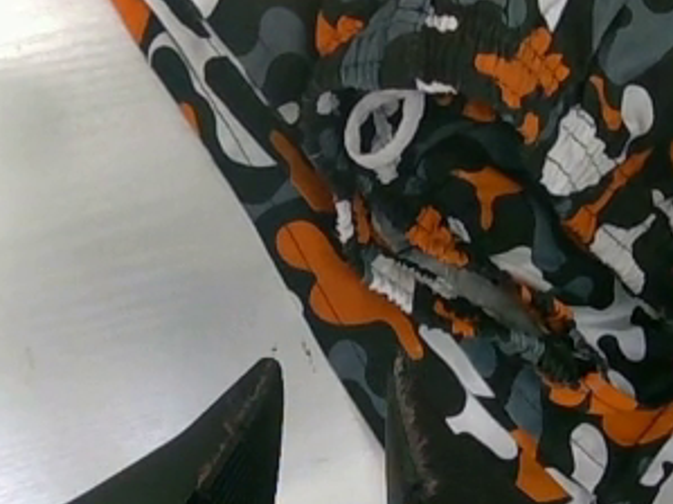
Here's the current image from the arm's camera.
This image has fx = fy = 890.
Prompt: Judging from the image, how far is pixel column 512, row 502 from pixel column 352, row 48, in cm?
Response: 16.1 centimetres

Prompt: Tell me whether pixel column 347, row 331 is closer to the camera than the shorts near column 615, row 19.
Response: no

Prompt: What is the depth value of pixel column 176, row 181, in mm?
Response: 263 millimetres

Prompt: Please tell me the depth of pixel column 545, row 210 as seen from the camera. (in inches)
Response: 11.4 inches

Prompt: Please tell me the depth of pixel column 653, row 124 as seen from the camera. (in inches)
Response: 10.3 inches

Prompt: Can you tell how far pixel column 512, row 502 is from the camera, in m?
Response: 0.086 metres

